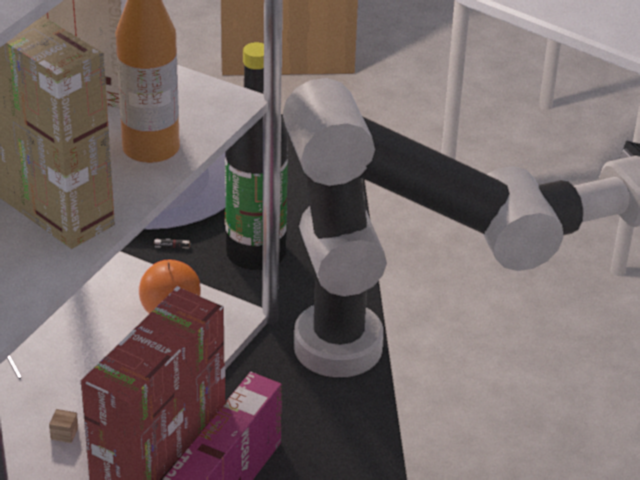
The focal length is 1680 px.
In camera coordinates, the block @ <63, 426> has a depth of 1.8 m.
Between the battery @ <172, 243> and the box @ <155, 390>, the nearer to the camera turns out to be the box.
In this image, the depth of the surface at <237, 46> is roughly 3.5 m.
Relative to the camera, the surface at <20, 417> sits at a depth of 1.9 m.
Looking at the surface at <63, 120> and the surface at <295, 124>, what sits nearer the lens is the surface at <63, 120>.
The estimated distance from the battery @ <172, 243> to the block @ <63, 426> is 0.4 m.
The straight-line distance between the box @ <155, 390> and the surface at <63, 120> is 0.3 m.
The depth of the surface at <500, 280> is 3.1 m.
